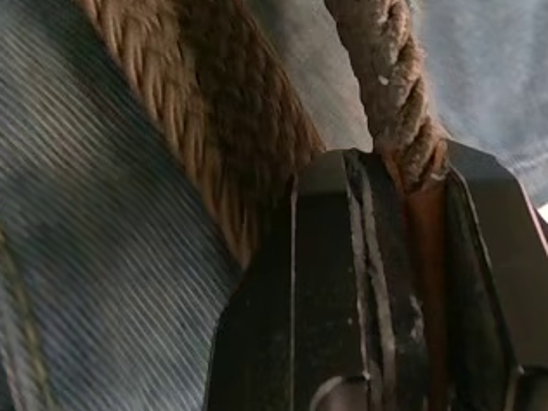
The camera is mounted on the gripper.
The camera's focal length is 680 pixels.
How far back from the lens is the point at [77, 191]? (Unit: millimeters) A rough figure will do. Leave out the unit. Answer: 105
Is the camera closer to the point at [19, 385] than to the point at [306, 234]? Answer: no
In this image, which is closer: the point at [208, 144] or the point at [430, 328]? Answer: point at [430, 328]
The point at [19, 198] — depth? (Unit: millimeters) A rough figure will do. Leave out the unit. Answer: 102
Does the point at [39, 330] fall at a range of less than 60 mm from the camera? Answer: no
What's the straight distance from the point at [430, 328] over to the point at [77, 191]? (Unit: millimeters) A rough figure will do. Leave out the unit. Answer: 58
